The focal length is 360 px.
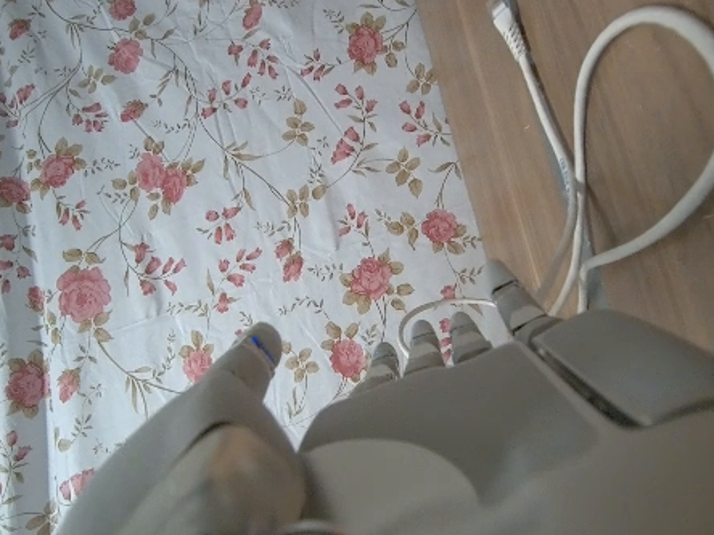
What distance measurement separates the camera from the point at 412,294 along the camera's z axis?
50.2cm

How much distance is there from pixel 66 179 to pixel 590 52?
28.88 inches

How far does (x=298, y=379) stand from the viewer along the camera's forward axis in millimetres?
506

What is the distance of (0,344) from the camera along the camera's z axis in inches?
22.72

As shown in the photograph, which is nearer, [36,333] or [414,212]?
[414,212]

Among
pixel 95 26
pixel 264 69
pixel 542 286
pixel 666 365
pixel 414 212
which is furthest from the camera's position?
pixel 95 26

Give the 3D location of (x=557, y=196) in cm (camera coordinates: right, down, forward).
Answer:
(14.2, -4.6, 25.1)

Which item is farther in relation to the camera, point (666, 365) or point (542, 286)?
point (542, 286)

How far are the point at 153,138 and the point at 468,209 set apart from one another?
51.6 centimetres

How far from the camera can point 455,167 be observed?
1.700 ft

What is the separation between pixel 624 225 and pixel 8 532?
32.46 inches

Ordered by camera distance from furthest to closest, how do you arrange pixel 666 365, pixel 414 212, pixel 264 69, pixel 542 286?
pixel 264 69
pixel 414 212
pixel 542 286
pixel 666 365

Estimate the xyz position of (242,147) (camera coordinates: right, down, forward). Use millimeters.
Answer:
(-181, -174, 576)

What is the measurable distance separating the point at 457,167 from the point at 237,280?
359 millimetres

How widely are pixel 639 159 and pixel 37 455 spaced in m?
0.803

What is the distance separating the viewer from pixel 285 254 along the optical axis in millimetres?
537

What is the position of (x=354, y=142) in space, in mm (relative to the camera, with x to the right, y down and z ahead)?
(-3, -174, 547)

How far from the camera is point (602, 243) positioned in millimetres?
211

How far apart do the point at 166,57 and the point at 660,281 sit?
2.409 ft

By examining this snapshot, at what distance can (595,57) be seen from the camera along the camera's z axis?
0.170 m

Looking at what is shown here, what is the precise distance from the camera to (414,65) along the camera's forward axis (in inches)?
21.55

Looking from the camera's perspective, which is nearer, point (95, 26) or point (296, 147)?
point (296, 147)

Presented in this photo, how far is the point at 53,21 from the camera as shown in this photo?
67.5 centimetres
